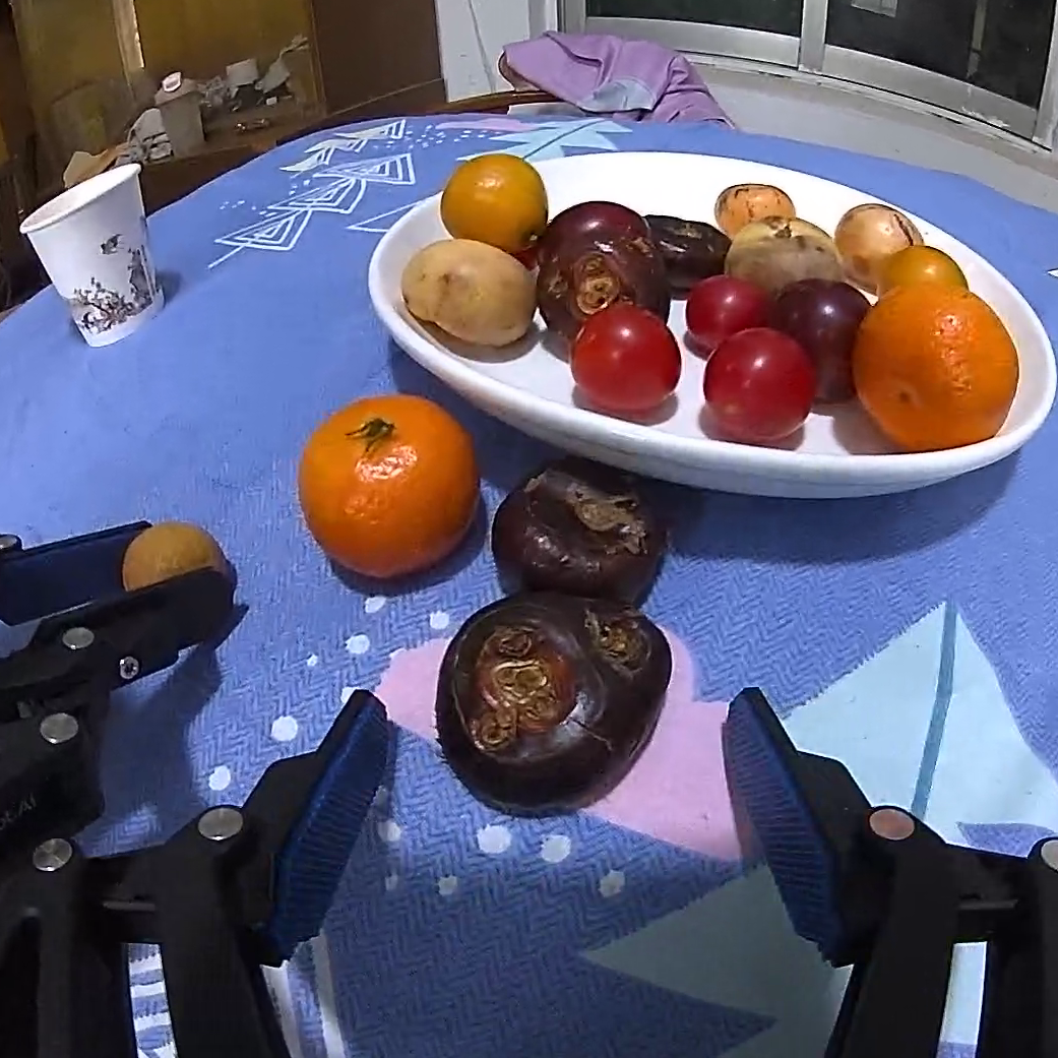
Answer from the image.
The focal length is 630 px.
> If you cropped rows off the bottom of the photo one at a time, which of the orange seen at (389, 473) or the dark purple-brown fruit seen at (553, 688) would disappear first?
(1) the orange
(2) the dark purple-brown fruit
2
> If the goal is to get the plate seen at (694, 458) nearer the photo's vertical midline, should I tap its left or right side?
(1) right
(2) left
1
